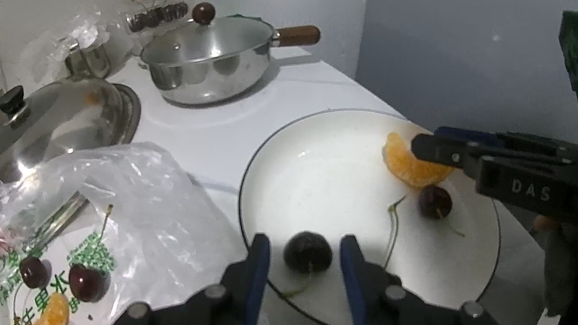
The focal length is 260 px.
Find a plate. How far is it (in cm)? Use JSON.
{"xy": [325, 157], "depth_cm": 21.7}
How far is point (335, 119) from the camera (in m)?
0.222
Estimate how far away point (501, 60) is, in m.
0.266
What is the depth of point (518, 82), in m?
0.257
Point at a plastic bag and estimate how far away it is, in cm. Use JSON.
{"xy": [101, 226], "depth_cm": 16.7}
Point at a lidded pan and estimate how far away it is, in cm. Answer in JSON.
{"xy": [209, 71], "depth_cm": 24.2}
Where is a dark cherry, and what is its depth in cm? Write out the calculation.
Position in the image: (307, 256)
Endpoints: (284, 261), (330, 245)
Span in the image = sqrt((330 - 284)^2 + (261 - 245)^2) = 49 px
Physical span: about 2.7 cm
Depth = focal length * physical span / span in the image = 260 * 2.7 / 49 = 14.3 cm
